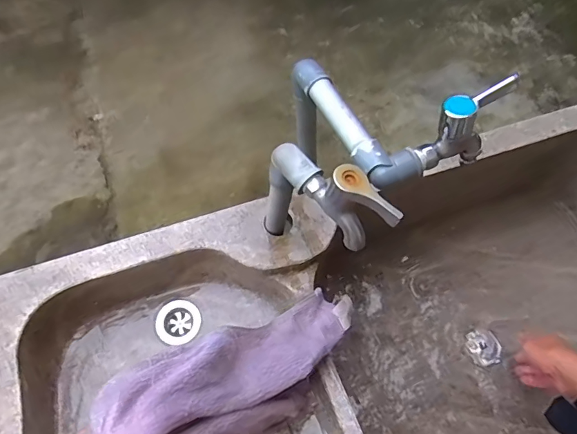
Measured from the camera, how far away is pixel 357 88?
76.37 inches

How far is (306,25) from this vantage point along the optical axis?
7.078 feet

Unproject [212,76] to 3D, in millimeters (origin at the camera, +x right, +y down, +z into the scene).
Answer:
(-382, -710, 2183)

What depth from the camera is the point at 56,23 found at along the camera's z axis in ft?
7.197

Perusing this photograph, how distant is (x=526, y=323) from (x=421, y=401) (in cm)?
24.2

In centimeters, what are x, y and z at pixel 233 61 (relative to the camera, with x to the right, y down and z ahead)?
(-27.1, -76.8, 213.1)

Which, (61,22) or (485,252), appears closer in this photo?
(485,252)

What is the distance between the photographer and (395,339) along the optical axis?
2.299ft

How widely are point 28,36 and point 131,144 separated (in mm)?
924

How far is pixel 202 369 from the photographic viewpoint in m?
0.322

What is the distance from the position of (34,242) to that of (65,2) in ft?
4.385

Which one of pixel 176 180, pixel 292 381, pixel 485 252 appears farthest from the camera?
pixel 176 180

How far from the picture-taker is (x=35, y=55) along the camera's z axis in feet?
6.977

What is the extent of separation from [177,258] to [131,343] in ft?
0.452

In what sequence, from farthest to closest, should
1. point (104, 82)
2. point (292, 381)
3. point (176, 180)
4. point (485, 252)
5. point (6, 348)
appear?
1. point (104, 82)
2. point (176, 180)
3. point (485, 252)
4. point (6, 348)
5. point (292, 381)

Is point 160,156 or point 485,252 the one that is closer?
point 485,252

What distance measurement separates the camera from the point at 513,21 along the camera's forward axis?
238.5 cm

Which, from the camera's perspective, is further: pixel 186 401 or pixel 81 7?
pixel 81 7

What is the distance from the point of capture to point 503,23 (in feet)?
7.836

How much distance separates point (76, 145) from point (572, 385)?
191.2 cm

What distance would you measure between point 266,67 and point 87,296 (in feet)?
5.752

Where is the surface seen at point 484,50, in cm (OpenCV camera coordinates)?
(103.9, -88.2, 228.6)

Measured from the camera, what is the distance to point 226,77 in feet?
7.177
